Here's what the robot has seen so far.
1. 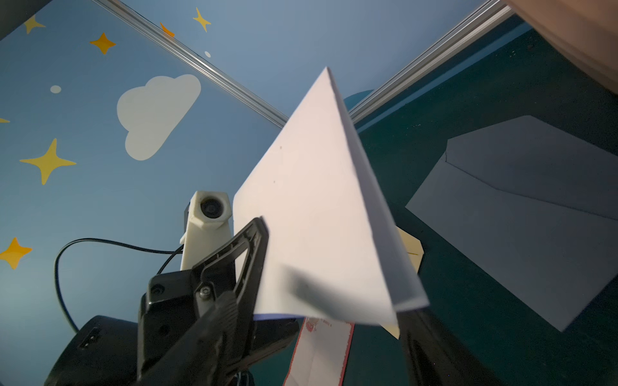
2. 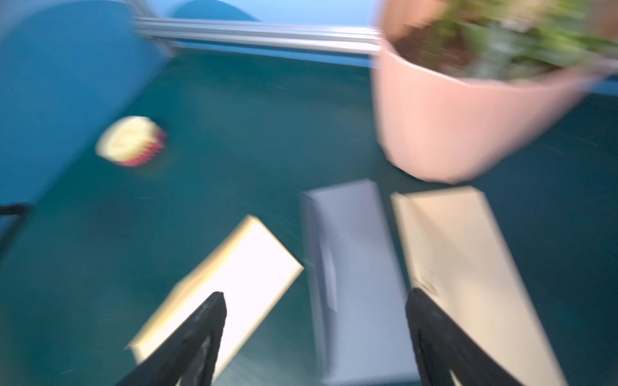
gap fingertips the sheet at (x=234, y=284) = 0.247 m.
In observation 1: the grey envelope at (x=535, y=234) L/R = Right.
